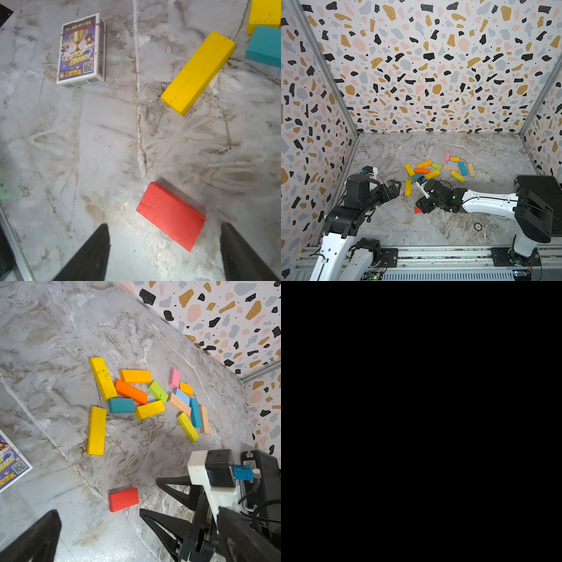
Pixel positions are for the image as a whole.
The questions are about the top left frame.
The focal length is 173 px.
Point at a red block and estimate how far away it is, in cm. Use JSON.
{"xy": [171, 216], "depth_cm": 15.8}
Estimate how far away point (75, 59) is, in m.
0.23
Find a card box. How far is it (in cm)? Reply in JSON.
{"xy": [81, 48], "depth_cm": 22.7}
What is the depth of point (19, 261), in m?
0.20
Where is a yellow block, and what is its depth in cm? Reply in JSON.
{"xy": [198, 73], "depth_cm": 18.3}
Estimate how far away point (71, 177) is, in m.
0.21
